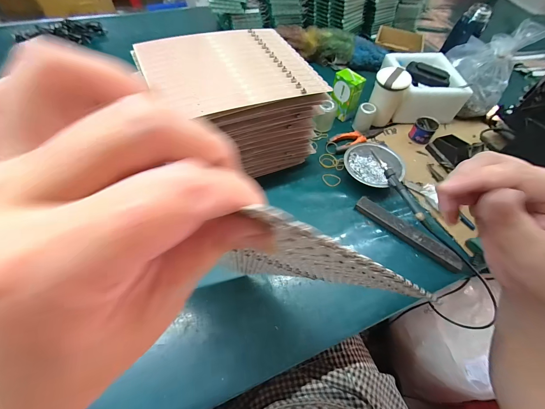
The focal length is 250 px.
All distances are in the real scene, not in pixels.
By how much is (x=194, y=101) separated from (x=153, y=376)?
0.395 meters

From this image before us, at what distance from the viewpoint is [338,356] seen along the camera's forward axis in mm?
475

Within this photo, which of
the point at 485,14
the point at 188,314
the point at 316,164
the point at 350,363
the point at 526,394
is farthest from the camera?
the point at 485,14

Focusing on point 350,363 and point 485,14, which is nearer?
point 350,363

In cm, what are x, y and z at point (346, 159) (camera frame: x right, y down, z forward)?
(16.4, -9.9, 55.3)

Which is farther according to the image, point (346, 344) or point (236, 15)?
point (236, 15)

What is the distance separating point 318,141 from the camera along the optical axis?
62.1cm

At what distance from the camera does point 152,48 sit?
45.7 cm

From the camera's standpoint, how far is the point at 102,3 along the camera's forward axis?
1775 millimetres

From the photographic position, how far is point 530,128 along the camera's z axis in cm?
47.7

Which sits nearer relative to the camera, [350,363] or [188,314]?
[188,314]

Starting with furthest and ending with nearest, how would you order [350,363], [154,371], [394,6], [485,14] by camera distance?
1. [394,6]
2. [485,14]
3. [350,363]
4. [154,371]

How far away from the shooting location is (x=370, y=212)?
50.7 centimetres

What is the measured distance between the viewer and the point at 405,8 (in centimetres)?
89.5

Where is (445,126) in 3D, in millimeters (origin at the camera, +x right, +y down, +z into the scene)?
(453, -206, 656)

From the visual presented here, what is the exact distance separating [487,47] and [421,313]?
0.636 metres

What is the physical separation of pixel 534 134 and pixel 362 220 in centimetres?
35.7

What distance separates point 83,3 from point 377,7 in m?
1.954

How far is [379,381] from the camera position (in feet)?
1.519

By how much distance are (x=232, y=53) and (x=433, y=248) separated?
20.46 inches

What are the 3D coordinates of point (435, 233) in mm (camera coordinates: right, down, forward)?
(301, 54, 462)

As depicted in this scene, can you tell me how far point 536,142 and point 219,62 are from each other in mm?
610

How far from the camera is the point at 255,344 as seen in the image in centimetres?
37.5
